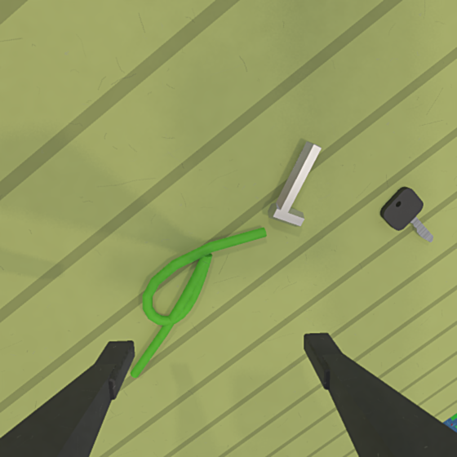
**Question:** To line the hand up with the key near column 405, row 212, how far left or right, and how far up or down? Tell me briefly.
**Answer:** Correction is 0.120 metres to the right and 0.044 metres up.

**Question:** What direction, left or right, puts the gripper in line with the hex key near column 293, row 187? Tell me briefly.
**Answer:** From what I can see, right.

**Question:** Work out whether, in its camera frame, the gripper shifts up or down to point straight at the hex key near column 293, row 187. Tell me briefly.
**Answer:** Up, in the camera frame.

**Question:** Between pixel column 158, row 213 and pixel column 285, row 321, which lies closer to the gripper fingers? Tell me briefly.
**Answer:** The closer one is pixel column 158, row 213.

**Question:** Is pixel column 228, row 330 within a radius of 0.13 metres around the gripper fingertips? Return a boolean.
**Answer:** true

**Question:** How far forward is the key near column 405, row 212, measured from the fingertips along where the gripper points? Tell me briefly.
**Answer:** 0.078 metres ahead.

